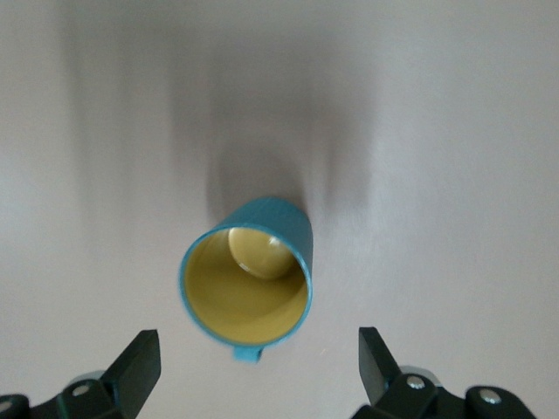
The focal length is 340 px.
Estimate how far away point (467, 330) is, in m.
0.285
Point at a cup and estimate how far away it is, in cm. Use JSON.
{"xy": [245, 284], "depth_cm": 27.1}
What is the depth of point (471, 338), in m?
0.286
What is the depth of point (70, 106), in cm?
28.6
